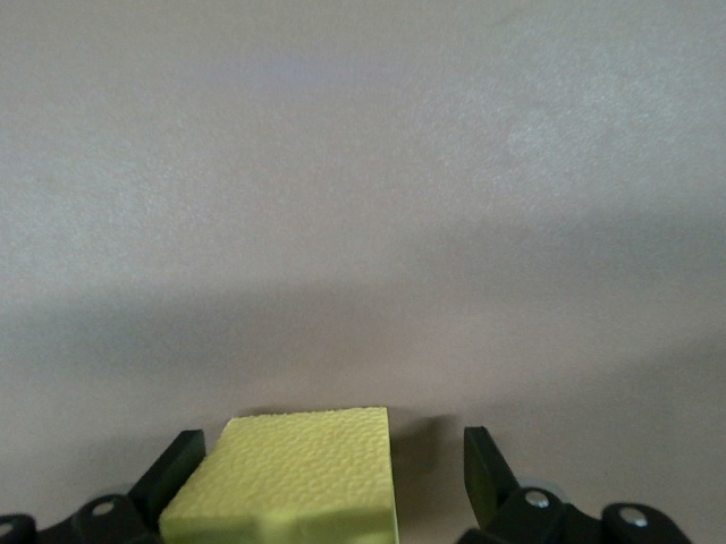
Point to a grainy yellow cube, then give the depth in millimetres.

[290, 475], 124mm

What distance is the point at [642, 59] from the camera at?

~149mm

